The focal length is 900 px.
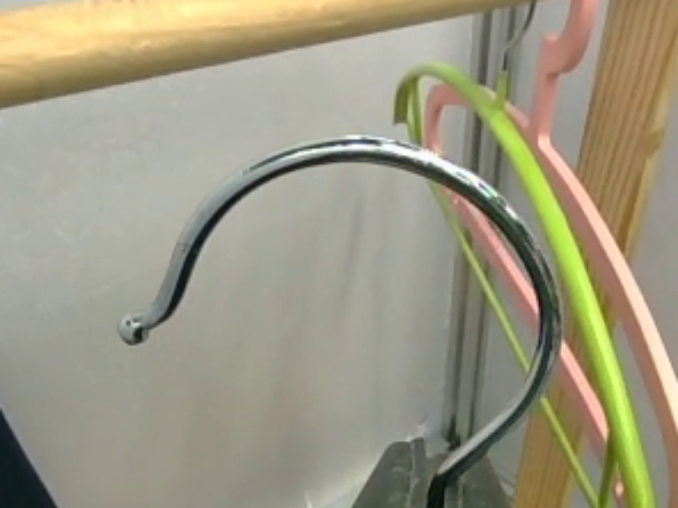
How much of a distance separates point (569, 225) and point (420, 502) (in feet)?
1.059

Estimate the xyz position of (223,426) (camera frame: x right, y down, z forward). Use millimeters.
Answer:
(-95, 144, 747)

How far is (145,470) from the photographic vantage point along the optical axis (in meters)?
0.707

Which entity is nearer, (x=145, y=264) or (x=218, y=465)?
(x=145, y=264)

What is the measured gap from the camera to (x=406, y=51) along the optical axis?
2.389 feet

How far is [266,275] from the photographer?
0.716 metres

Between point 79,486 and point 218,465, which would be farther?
point 218,465

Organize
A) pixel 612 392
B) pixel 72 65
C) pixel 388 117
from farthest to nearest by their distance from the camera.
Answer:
1. pixel 388 117
2. pixel 612 392
3. pixel 72 65

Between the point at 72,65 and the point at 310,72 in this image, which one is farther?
the point at 310,72

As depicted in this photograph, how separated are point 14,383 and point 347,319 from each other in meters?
0.296

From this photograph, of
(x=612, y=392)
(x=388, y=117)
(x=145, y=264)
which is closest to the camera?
(x=612, y=392)

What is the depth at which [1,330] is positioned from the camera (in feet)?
1.910

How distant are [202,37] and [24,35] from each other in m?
0.058

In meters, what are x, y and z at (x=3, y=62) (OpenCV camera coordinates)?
(-0.100, -0.056, 0.291)

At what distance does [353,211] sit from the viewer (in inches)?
29.68

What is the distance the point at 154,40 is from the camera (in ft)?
1.033

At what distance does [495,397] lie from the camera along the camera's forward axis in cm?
93.6

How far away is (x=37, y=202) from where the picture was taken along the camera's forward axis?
1.863ft

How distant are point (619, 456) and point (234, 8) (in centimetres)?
21.8

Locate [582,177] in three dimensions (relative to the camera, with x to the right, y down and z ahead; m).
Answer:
(0.147, -0.046, 0.534)

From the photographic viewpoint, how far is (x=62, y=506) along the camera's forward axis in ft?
2.177

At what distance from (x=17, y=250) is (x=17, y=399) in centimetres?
10.5

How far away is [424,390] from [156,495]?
0.319 m
